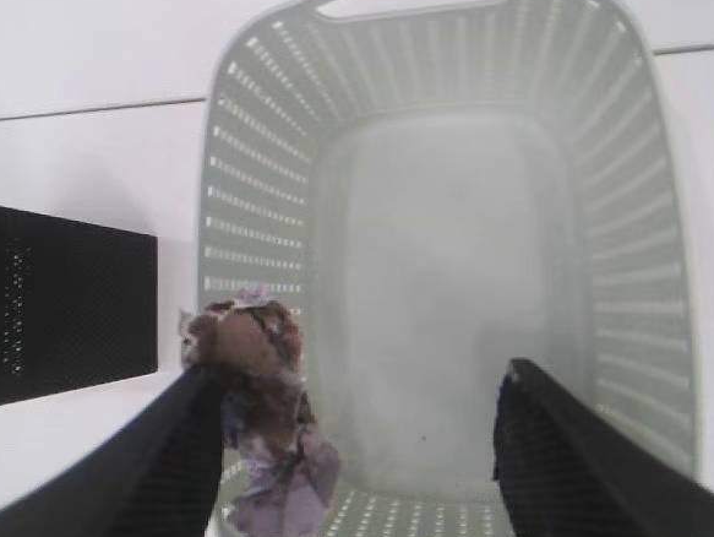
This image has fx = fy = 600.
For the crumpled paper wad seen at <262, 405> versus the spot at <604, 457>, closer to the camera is the spot at <604, 457>.
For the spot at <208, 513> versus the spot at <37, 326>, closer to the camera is the spot at <208, 513>.
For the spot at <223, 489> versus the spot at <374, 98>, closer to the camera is the spot at <223, 489>.
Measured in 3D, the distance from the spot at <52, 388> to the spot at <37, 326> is 3 cm.
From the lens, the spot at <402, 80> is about 26 cm away.
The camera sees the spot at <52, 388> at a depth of 24 cm.
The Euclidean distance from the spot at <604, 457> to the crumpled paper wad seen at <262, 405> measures 6 cm.
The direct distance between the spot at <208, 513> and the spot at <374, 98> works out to 20 cm.
